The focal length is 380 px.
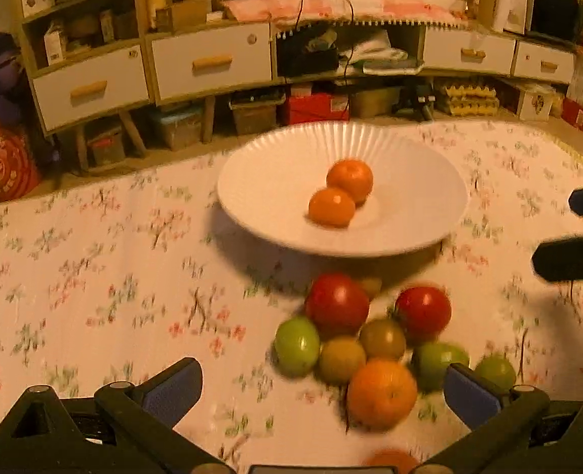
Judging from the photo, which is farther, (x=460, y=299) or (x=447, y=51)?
(x=447, y=51)

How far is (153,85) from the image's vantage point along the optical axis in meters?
1.03

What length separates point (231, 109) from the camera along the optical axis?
3.994ft

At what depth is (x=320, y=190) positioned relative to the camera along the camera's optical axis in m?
0.30

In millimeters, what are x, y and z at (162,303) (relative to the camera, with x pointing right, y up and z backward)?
(-95, -46, -262)

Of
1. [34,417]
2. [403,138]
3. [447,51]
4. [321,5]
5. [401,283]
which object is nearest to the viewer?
[34,417]

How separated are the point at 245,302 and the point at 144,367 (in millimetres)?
84

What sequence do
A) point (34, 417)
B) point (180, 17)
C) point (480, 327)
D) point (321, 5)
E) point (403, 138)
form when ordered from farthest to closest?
point (321, 5) > point (180, 17) > point (403, 138) > point (480, 327) > point (34, 417)

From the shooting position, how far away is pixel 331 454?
0.572ft

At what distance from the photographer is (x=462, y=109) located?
53.53 inches

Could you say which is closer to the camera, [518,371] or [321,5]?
[518,371]

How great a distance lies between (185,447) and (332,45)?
1.22 metres

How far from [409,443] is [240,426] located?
0.10m

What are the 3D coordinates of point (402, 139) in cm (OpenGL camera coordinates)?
(11.1, 10.1, -36.4)

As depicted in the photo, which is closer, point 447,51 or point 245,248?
point 245,248

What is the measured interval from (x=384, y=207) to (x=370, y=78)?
1.07 meters

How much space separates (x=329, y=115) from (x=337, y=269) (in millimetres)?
1080

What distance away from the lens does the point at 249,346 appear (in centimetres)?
23.2

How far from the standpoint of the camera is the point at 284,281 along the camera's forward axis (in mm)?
276

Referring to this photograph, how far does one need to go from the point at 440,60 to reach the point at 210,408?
1.39 metres

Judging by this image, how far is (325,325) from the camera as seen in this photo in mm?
223

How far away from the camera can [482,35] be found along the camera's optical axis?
116.3 centimetres

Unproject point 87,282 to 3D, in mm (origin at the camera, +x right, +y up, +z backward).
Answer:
(-171, -33, -280)
